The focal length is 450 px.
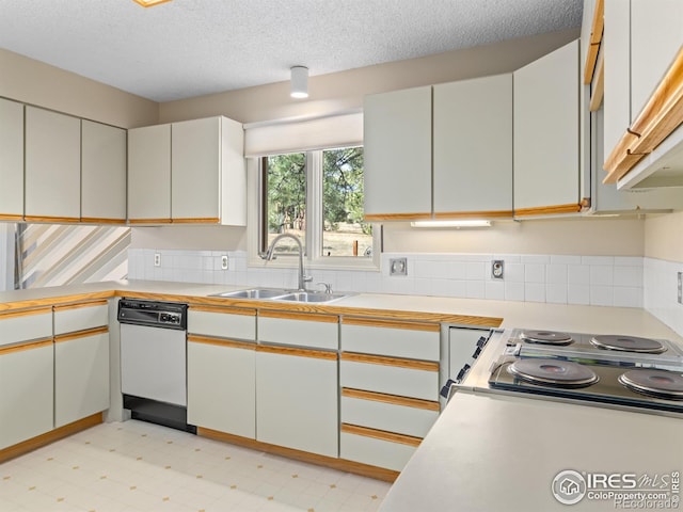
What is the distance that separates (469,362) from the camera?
2.15 metres

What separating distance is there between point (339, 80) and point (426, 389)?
7.06ft

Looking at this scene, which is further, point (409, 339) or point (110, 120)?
point (110, 120)

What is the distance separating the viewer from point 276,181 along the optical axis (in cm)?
346

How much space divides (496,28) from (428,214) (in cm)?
111

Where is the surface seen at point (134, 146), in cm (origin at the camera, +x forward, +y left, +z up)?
(355, 164, 87)

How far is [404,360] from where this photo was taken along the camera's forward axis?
227cm

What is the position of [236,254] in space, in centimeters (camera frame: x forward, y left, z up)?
(353, 83, 1)

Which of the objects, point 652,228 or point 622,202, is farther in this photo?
point 652,228

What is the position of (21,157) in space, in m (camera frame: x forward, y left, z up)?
(2.89, 2.06, 0.64)

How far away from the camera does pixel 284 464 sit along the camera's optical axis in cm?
257

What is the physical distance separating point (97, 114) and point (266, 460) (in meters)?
2.80

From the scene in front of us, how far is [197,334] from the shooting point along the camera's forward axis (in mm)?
2820

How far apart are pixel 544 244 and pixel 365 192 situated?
109 centimetres

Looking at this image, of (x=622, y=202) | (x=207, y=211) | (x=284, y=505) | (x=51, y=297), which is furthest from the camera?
(x=207, y=211)

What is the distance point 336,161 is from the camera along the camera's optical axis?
3.24m

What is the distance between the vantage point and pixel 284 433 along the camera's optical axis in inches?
101

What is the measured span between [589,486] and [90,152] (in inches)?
144

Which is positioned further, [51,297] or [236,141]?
[236,141]

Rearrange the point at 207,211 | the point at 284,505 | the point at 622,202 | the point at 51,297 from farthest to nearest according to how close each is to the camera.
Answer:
the point at 207,211, the point at 51,297, the point at 284,505, the point at 622,202

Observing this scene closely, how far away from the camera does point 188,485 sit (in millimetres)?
2324

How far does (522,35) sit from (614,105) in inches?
74.1

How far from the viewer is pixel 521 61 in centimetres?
265
